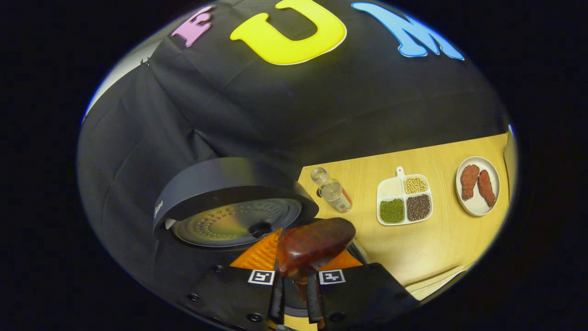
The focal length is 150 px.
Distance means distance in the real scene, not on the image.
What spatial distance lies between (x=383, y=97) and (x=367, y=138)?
0.583ft

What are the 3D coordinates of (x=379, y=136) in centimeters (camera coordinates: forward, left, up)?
(44.1, -29.2, 12.7)

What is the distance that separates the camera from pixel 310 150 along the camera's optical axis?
1.951ft

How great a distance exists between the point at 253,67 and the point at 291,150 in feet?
1.332

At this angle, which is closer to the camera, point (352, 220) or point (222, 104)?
point (352, 220)

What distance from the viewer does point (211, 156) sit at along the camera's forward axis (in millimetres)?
708

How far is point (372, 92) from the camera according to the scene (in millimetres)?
333

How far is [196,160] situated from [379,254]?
3.154 ft

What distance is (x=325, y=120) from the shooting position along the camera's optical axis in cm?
46.3

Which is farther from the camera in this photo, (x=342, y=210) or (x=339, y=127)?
(x=339, y=127)

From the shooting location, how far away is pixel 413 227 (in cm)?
25.2

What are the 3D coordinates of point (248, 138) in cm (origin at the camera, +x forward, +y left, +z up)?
(61.4, 20.6, 15.1)

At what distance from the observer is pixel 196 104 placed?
52.6 centimetres

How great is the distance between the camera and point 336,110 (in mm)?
420

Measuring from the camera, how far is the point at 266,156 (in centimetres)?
66.3

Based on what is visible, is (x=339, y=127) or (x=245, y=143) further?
(x=245, y=143)

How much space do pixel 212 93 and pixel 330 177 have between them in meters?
0.647

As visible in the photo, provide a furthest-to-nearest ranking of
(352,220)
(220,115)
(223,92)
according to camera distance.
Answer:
(220,115), (223,92), (352,220)

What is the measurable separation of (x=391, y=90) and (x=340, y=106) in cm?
18.0

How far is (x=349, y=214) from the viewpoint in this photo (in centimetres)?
41.0

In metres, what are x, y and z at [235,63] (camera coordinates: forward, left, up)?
(0.373, 0.219, 0.443)

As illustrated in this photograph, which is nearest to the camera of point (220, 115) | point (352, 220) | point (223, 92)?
point (352, 220)

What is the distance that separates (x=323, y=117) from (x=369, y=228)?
1.347 ft
